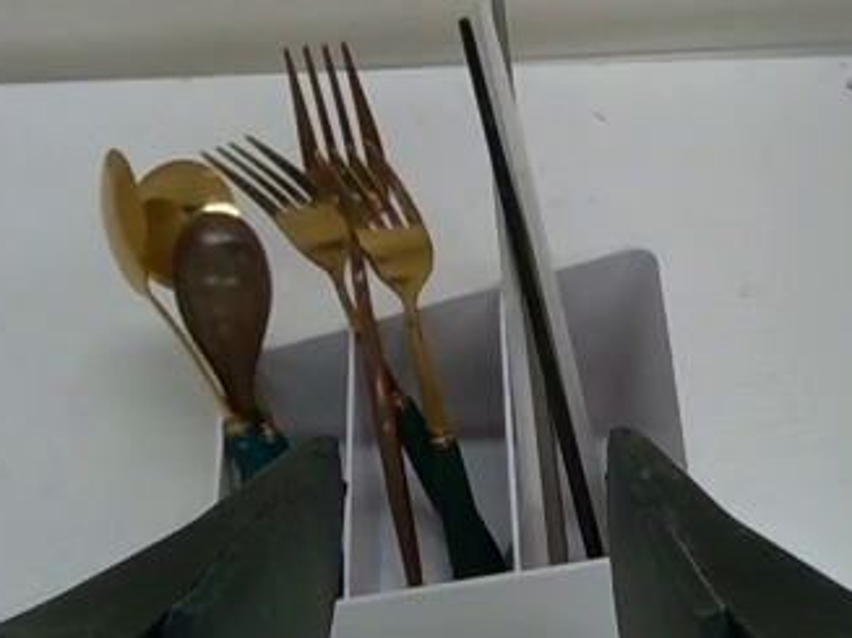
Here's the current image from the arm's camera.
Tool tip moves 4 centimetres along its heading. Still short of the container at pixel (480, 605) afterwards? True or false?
True.
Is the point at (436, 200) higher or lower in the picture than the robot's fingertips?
Higher.
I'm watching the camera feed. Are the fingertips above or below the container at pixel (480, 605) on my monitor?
Above.
